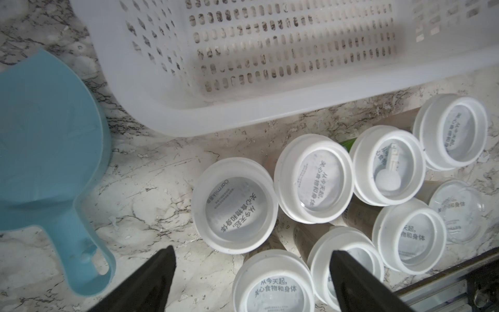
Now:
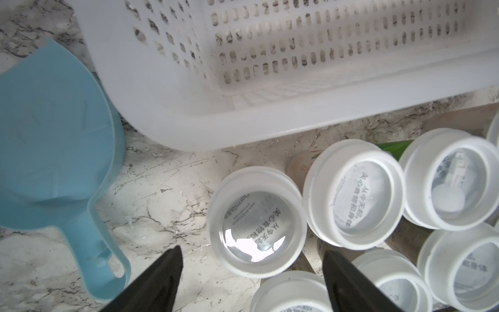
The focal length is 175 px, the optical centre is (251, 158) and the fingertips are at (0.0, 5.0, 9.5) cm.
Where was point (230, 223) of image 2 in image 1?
[212, 207]
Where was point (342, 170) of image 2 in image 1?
[302, 155]
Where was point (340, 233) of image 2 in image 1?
[305, 209]
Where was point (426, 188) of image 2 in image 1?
[369, 170]
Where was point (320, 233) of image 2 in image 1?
[289, 211]
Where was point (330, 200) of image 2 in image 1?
[294, 180]
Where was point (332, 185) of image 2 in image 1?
[295, 168]
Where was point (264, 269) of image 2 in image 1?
[244, 245]
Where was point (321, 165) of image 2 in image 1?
[287, 154]
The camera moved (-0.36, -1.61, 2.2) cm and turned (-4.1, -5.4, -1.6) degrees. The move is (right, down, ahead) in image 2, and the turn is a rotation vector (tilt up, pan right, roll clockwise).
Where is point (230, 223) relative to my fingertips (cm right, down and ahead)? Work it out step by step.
Match in image 1: (212, 207)
Lens distortion: small
Without the rotation = (212, 207) rotated by (4.1, 5.4, 1.6) degrees = (228, 192)
Parallax in y = 192 - 223 = -31 px
Pixels from centre = 192 - 158 = 34 px
Depth = (focal length * move down - pixels from centre * move ahead) / parallax = (175 * (-1.61) - 34 * 2.2) / (-31) = (-281.75 - 74.8) / (-31) = -356.55 / (-31) = 11.5 cm
Right of the camera: about -1.4 cm
Down from the camera: about 4.0 cm
Offset = (right, down, depth) - fingertips = (-1.4, 4.0, 11.5) - (0.0, 5.0, 9.5) = (-1.4, -1.0, 2.0) cm
Is that point where the fingertips would close? no
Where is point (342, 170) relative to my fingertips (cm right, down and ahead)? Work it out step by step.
Match in image 1: (302, 155)
Lens distortion: small
Without the rotation = (302, 155) rotated by (4.1, 5.4, 1.6) degrees = (321, 144)
Parallax in y = 144 - 170 = -26 px
Pixels from centre = 144 - 158 = -14 px
Depth = (focal length * move down - pixels from centre * move ahead) / parallax = (175 * (-1.61) - (-14) * 2.2) / (-26) = (-281.75 - (-30.8)) / (-26) = -250.95 / (-26) = 9.7 cm
Right of the camera = (x - centre x) * depth / focal length = (342 - 251) * 9.7 / 175 = 5.0 cm
Down from the camera = (y - centre y) * depth / focal length = (170 - 158) * 9.7 / 175 = 0.7 cm
Offset = (right, down, depth) - fingertips = (5.0, 0.7, 9.7) - (0.0, 5.0, 9.5) = (5.0, -4.3, 0.2) cm
Is that point where the fingertips would close? no
